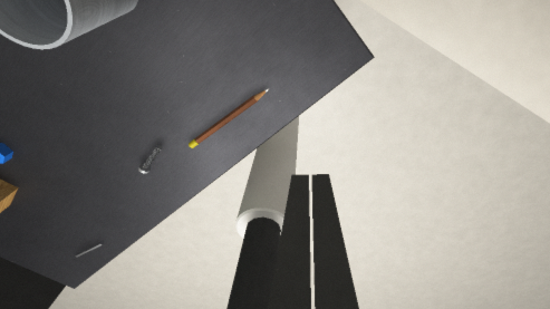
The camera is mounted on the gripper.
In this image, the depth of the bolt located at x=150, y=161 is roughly 0.392 m.
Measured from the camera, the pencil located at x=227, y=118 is 0.343 m away.
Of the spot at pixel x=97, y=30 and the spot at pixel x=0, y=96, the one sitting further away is the spot at pixel x=0, y=96.
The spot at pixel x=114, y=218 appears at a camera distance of 0.488 m.
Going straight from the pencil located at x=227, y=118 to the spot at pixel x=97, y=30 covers 0.162 m.
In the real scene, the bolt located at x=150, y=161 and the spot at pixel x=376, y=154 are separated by 1.171 m, point to point.
